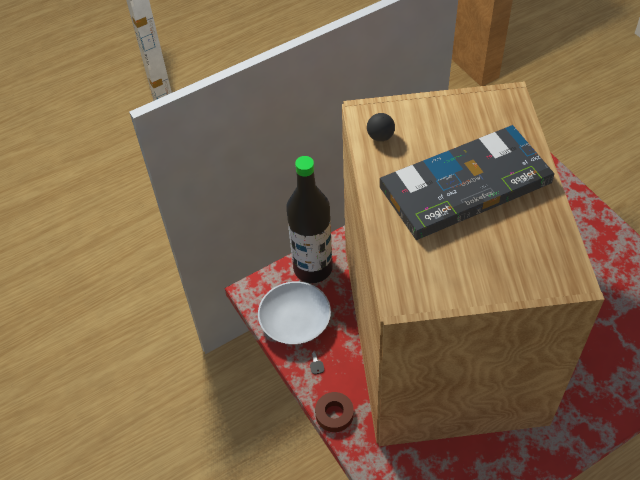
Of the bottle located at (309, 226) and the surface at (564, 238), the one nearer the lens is the surface at (564, 238).
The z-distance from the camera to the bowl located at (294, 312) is 5.2 feet.
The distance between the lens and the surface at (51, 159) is 9.0 feet.
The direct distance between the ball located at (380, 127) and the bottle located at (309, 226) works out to 0.9 feet.
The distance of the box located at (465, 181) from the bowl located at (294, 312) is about 1.6 feet.
